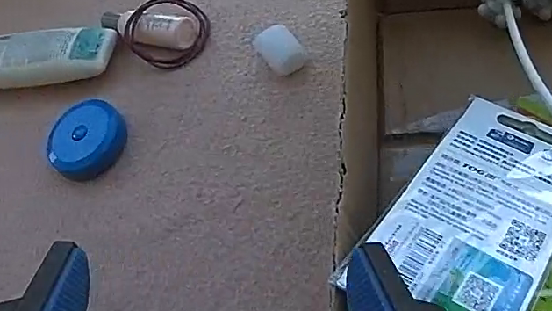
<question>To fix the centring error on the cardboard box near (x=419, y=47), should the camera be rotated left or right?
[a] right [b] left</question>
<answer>[a] right</answer>
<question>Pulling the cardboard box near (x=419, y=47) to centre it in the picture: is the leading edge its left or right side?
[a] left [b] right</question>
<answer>[a] left</answer>
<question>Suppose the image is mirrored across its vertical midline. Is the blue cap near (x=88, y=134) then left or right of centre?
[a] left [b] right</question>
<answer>[b] right</answer>
